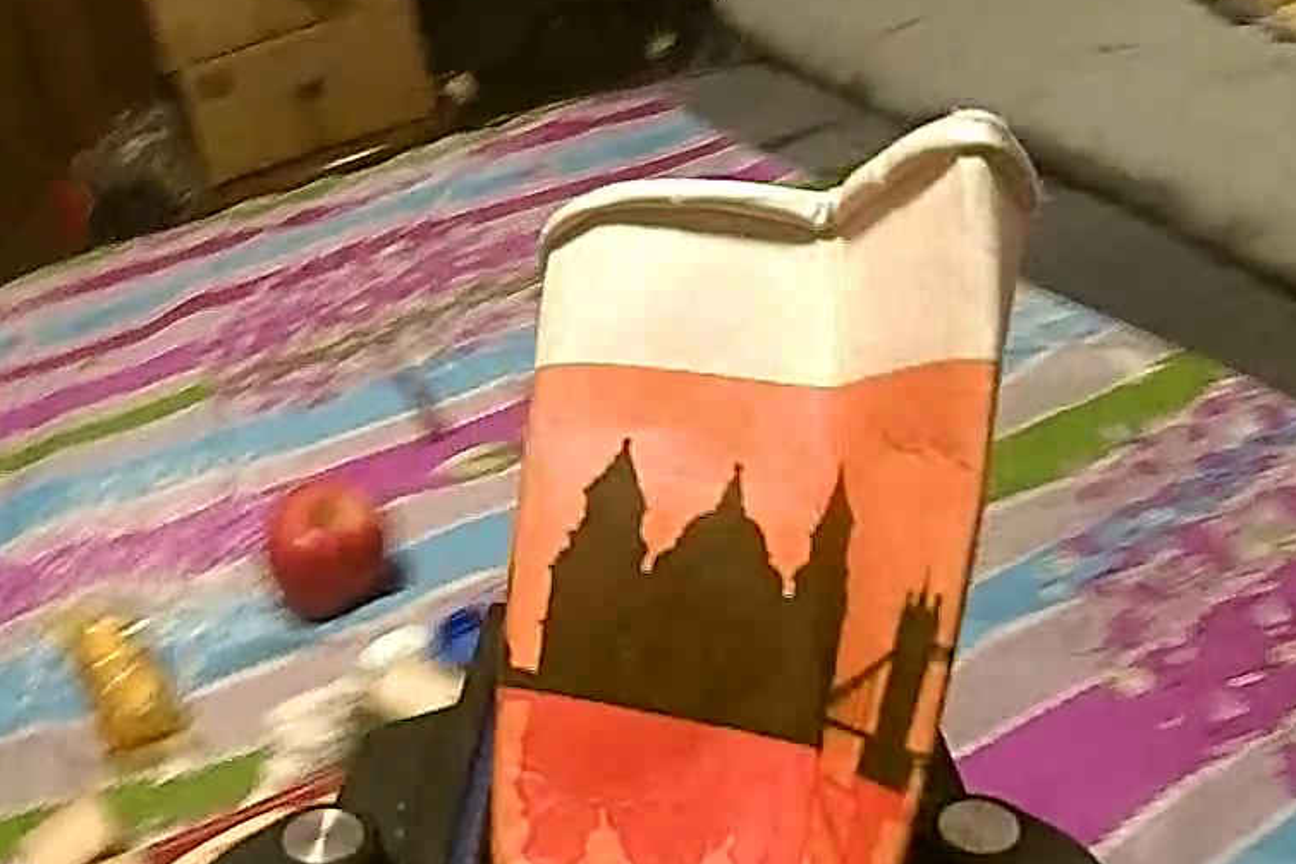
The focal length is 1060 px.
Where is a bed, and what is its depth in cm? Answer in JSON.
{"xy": [1248, 708], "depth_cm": 39.1}
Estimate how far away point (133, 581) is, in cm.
60.0
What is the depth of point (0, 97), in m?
2.03
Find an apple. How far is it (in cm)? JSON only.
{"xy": [329, 545], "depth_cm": 54.3}
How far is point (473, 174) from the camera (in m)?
1.19
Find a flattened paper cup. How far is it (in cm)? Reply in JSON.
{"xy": [758, 622], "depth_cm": 7.8}
